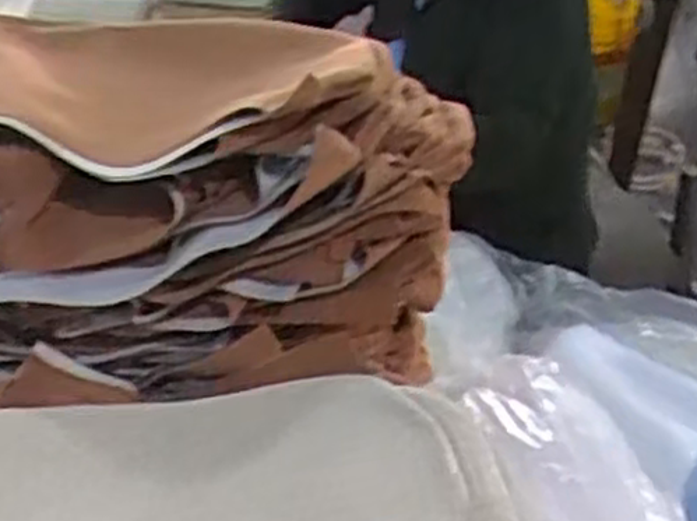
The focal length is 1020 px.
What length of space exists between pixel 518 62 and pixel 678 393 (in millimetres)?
524

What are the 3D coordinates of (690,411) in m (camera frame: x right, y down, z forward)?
(0.431, 0.190, 1.306)

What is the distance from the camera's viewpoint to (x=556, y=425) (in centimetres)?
92.6

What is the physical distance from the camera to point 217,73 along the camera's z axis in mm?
904

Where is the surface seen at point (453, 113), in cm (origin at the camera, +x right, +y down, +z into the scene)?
(9.7, -13.6, 94.5)

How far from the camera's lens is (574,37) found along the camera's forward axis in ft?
5.012

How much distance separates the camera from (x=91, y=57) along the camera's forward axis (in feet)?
2.916

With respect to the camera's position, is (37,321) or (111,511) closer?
(111,511)

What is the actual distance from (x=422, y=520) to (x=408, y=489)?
2.7 cm

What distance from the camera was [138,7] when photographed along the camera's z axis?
2543 mm

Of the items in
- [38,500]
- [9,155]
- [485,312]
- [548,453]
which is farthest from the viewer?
[485,312]

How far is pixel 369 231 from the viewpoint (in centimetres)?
83.2

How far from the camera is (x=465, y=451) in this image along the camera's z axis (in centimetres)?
74.4

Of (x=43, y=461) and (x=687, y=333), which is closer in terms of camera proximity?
(x=43, y=461)

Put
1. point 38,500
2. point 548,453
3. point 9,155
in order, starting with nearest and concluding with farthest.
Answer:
point 38,500, point 9,155, point 548,453

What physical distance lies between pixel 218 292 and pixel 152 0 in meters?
1.907

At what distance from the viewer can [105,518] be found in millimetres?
699

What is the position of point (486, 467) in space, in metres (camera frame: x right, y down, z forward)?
(0.098, 0.147, 0.730)

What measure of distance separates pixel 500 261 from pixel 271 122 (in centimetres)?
71.6

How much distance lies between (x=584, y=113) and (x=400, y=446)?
3.236ft

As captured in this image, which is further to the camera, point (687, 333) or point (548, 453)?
point (687, 333)

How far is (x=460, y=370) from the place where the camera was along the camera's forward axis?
1.107 m

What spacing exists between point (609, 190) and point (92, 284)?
141.9 centimetres
